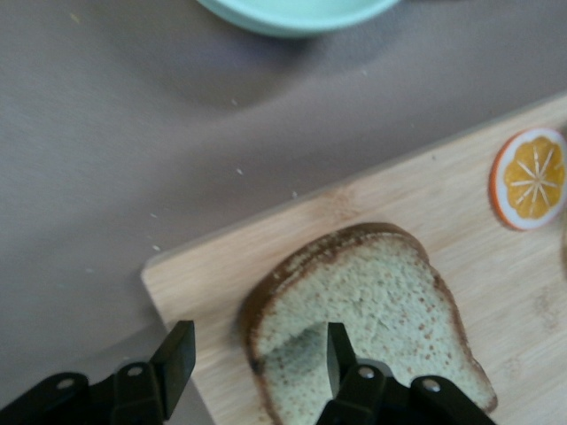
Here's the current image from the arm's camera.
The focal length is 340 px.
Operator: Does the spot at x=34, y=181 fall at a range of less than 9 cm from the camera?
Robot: no
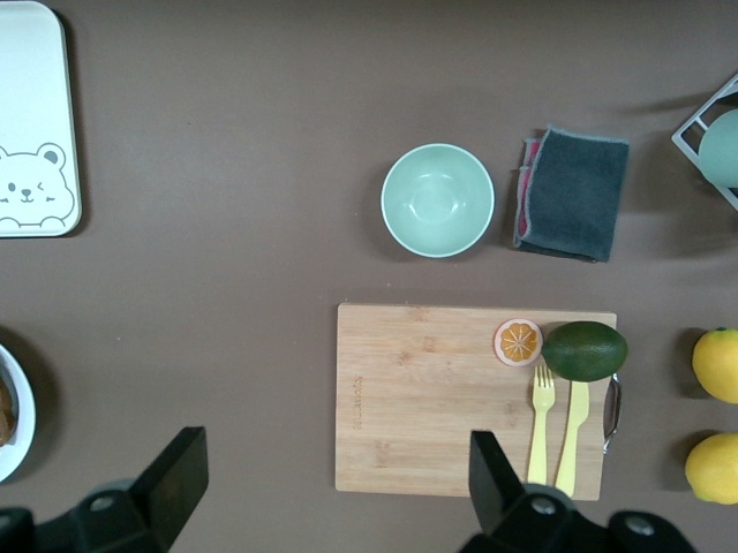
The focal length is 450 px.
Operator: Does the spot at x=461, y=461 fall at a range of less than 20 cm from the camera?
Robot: no
